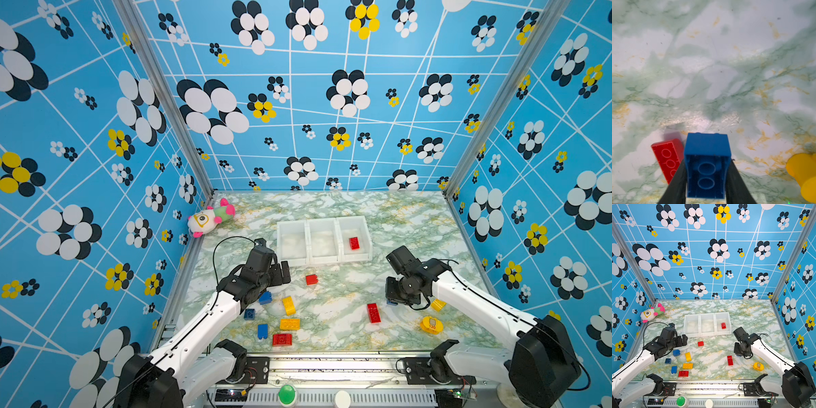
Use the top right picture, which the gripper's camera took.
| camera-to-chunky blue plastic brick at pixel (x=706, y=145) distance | 3 inches |
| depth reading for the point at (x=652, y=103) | 6 inches |
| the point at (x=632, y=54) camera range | 5 inches |
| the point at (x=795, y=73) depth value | 5 inches |
